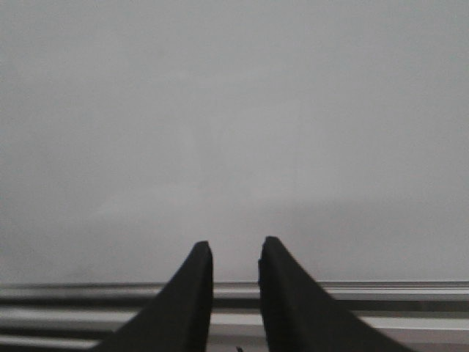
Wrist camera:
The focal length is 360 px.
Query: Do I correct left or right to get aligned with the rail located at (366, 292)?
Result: Right.
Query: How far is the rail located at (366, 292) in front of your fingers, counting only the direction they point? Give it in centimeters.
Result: 16.2 cm.
